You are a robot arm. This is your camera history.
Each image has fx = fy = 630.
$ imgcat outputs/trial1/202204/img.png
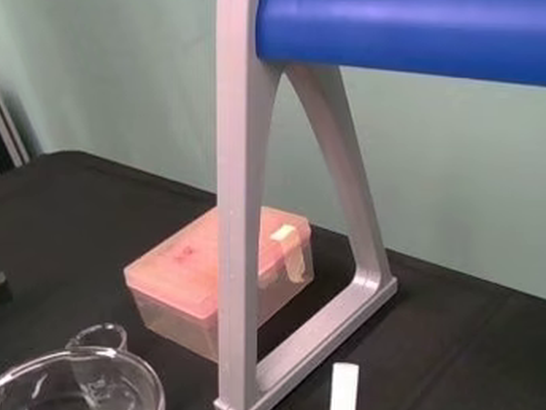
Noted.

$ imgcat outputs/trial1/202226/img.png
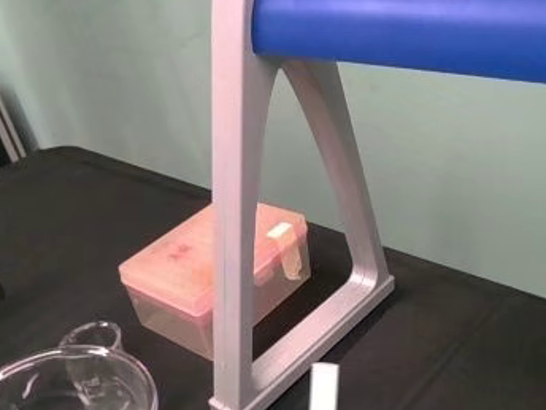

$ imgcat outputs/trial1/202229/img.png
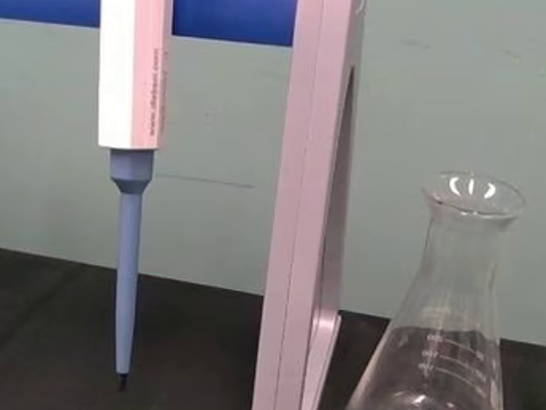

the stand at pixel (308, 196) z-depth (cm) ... 25.4
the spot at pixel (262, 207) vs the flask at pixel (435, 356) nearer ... flask at pixel (435, 356)
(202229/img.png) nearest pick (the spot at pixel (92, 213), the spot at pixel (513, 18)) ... spot at pixel (513, 18)
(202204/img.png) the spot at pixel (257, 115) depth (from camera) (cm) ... 30.7
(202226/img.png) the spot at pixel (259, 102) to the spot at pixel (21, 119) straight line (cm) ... 147.7
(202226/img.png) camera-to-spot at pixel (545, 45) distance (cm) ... 21.0
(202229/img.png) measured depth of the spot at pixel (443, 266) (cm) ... 26.6
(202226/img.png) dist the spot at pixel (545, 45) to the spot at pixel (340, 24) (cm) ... 8.3
